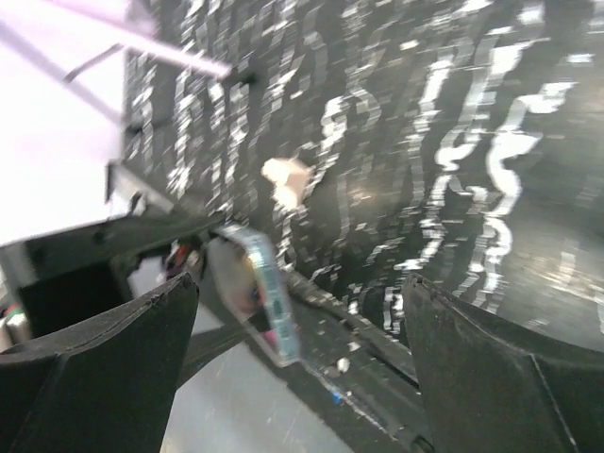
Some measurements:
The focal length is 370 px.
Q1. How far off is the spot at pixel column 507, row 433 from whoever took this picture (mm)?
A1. 73

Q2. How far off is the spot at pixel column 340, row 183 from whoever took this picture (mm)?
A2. 378

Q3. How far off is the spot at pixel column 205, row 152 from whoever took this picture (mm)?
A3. 546

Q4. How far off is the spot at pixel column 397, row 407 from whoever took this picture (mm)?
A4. 362

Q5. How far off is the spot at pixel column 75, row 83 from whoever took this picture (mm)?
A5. 704

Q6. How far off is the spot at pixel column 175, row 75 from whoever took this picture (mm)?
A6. 582

